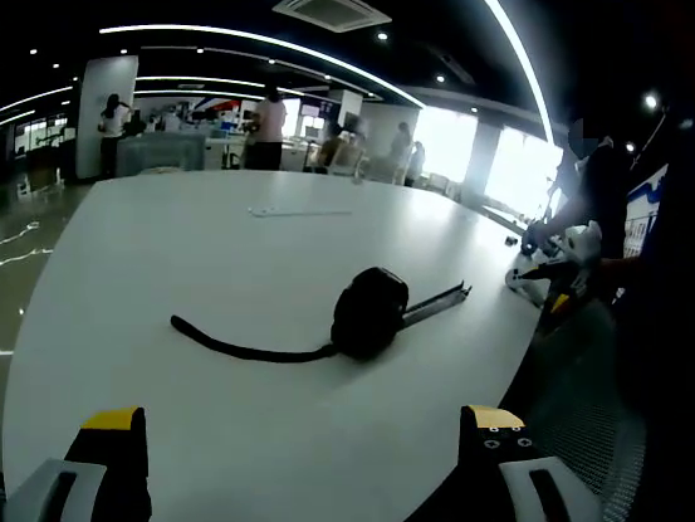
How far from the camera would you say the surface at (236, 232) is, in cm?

48 cm

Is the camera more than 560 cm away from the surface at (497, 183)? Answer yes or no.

No

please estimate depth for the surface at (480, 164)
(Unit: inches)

184 in

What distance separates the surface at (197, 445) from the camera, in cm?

14 cm

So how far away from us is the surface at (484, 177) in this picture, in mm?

4650 mm

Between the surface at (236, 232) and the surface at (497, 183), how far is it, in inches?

209 in

